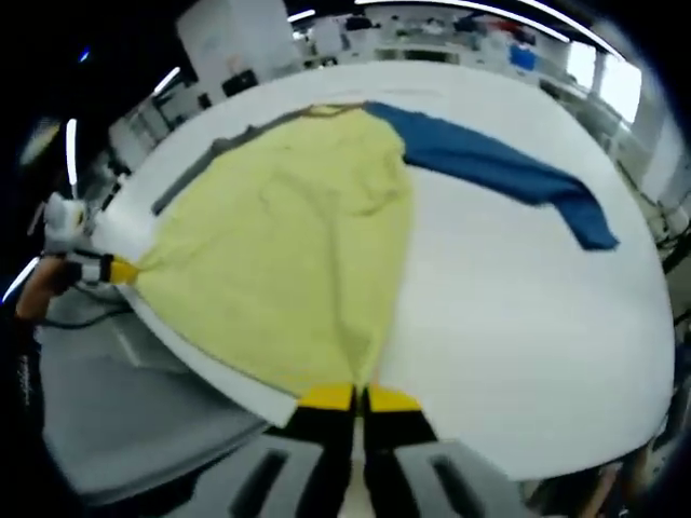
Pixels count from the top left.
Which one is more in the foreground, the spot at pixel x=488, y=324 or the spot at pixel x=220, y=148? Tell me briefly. The spot at pixel x=488, y=324, I think.
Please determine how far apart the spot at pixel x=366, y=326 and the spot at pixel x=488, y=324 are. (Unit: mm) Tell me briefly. About 80mm, straight-line.
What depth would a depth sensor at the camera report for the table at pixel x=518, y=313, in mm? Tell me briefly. It's about 125mm away.
